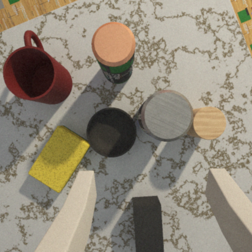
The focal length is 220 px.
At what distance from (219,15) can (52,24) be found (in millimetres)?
300

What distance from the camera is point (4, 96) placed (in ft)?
1.28

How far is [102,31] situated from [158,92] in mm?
99

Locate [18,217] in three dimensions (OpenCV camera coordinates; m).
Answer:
(-0.199, 0.168, 0.396)

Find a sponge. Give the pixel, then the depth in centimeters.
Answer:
(59, 158), 36.3 centimeters

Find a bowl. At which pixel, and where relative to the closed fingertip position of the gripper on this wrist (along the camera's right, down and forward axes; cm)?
[111,132], offset (-3.9, -1.9, 27.0)

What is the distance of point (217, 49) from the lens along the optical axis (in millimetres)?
386

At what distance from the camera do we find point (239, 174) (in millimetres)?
392

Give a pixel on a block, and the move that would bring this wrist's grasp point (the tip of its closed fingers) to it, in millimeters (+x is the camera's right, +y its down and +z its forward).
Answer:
(148,224), offset (23, 129, 234)

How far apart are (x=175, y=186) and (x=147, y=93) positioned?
17.7 centimetres

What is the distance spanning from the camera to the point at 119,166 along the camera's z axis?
0.39 meters

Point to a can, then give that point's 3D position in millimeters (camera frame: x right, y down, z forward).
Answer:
[166, 115], at (50, -13, 268)

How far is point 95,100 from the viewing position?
0.39m

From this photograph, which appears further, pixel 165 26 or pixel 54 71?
pixel 165 26

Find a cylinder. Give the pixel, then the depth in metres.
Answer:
[207,123], 0.319 metres

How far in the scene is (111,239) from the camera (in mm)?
397

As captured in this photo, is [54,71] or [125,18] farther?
[125,18]

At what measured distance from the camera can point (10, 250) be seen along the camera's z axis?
398 mm

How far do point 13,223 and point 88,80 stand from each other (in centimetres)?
29.8

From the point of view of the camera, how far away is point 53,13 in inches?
15.19

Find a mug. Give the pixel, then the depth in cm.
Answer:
(36,73), 38.5 cm

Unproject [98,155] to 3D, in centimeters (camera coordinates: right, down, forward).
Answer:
(-5.0, 5.3, 39.2)
